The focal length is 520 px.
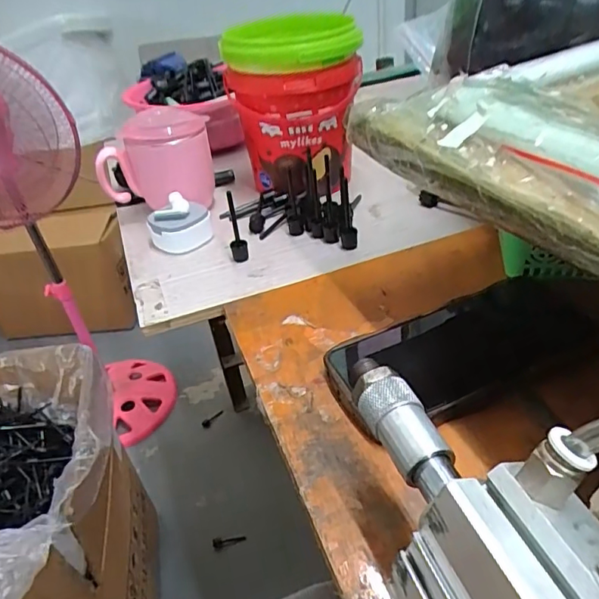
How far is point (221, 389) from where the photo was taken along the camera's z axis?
138.1cm

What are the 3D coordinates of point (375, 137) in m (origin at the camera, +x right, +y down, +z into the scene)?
(0.045, -0.097, 0.311)

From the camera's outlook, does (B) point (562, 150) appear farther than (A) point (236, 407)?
No

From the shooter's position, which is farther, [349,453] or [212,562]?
[212,562]

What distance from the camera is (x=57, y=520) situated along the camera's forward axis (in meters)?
0.576

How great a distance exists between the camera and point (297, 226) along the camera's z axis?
1.590 ft

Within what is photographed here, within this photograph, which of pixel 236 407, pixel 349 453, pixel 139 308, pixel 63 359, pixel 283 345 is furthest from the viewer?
pixel 236 407

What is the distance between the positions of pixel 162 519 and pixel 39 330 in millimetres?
818

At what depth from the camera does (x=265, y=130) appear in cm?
50.5

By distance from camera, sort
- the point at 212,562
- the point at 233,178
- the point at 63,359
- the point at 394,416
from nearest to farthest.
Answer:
the point at 394,416 → the point at 233,178 → the point at 63,359 → the point at 212,562

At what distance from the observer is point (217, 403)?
128.7cm

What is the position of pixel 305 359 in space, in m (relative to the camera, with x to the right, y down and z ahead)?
(0.004, 0.040, 0.347)

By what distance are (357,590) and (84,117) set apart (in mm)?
1475

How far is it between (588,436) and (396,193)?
410mm

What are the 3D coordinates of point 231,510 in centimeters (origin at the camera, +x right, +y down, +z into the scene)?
(-13.9, 43.2, 105.9)

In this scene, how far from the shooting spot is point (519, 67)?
1.004 feet

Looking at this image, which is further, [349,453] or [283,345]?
[283,345]

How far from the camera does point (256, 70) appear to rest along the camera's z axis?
1.585ft

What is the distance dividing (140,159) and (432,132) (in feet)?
1.090

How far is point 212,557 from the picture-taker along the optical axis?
3.284 feet

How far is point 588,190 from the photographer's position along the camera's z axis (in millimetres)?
200

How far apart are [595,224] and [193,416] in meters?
1.187

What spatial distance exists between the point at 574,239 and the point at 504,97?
11.1 cm
